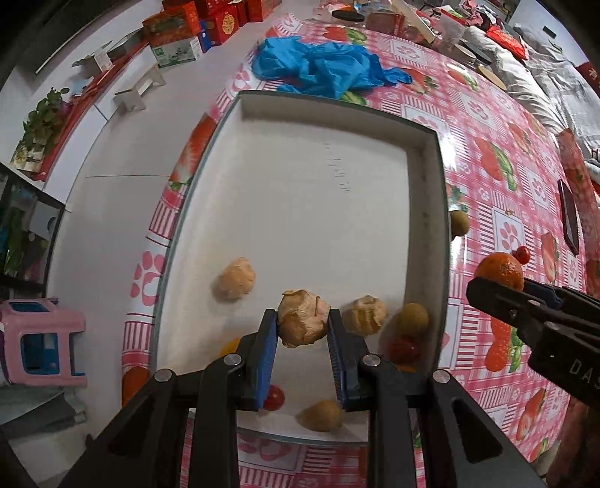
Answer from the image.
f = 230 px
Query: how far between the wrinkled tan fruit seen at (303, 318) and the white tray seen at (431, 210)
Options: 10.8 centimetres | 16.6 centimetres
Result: 16.6 centimetres
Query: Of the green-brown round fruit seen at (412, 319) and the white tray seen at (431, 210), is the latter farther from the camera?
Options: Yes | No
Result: Yes
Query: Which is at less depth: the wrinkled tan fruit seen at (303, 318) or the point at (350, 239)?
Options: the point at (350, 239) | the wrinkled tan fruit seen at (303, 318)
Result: the wrinkled tan fruit seen at (303, 318)
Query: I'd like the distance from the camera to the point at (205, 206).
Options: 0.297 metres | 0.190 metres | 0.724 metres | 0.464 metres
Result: 0.190 metres
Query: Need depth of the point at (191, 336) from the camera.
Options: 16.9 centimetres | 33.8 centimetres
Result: 16.9 centimetres
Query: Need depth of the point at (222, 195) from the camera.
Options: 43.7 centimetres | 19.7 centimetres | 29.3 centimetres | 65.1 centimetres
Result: 19.7 centimetres
